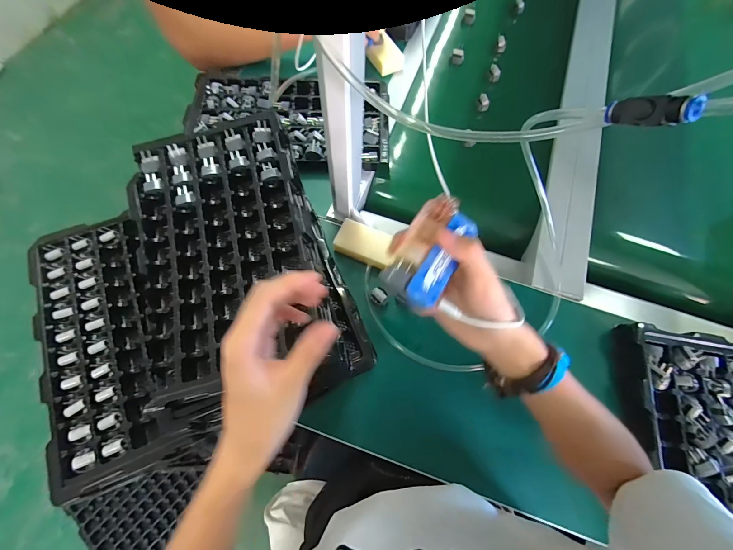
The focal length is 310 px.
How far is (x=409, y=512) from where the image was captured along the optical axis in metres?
0.304

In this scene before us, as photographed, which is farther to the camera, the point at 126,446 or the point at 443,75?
the point at 443,75

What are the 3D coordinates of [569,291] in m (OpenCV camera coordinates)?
(0.310, 0.026, 0.475)

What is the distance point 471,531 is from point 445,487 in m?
0.066

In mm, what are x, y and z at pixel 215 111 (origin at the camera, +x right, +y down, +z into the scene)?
(-272, -294, 561)

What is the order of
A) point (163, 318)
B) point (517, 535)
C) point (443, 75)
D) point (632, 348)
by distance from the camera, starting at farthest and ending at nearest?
point (443, 75)
point (632, 348)
point (163, 318)
point (517, 535)

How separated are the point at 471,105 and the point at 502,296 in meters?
0.565

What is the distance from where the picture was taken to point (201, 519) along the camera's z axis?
0.749 ft

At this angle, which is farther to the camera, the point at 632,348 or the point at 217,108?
the point at 217,108

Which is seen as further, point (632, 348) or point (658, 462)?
point (632, 348)

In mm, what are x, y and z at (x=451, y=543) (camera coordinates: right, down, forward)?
(75, 238, 276)

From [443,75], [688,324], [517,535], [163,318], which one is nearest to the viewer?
[517,535]

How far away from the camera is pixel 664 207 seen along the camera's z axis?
2.149ft

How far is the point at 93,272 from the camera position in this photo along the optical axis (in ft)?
1.474

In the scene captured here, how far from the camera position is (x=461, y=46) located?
0.647 m

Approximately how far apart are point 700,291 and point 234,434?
82.0 centimetres

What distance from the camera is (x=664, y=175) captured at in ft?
2.178

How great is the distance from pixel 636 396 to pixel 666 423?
0.142 ft

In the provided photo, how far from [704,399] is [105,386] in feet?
2.555

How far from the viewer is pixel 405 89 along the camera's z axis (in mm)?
637

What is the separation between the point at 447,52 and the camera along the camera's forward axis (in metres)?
0.662

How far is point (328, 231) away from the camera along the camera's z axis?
510mm

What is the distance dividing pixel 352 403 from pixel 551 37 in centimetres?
89.8
